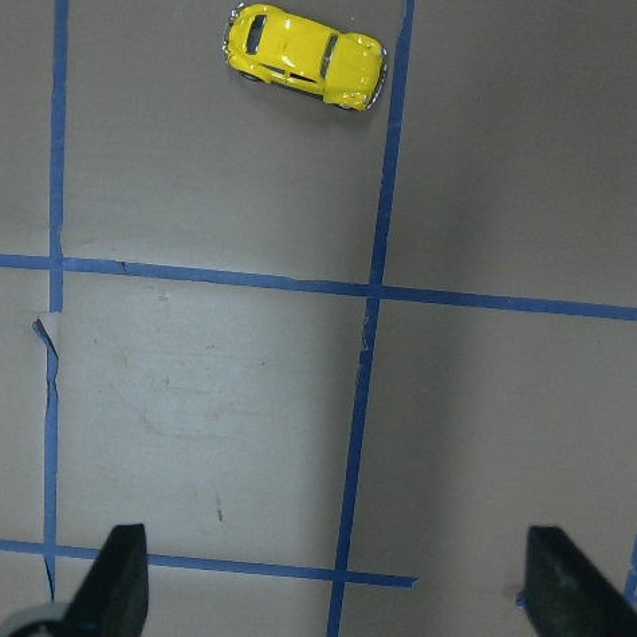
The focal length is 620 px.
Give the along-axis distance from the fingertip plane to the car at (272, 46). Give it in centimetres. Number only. 27.6
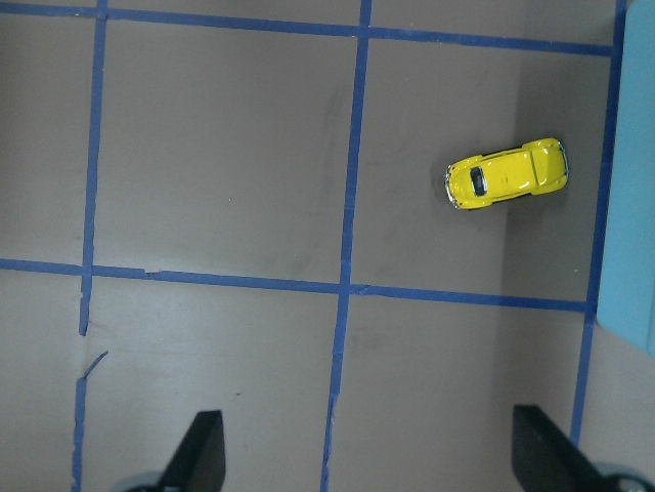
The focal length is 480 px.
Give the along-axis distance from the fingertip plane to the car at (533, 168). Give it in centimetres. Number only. 27.4
